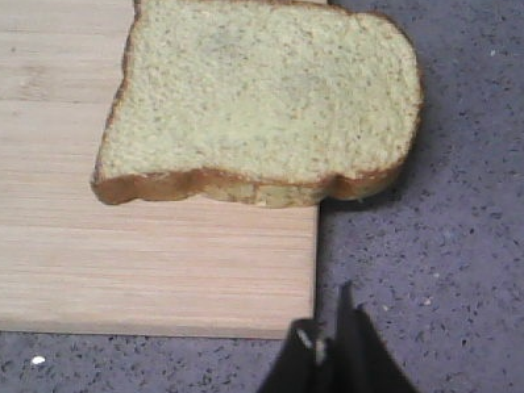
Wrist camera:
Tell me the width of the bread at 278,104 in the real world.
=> The bread at 278,104: about 13.8 cm.
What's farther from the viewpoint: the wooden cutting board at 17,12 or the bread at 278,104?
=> The farther one is the wooden cutting board.
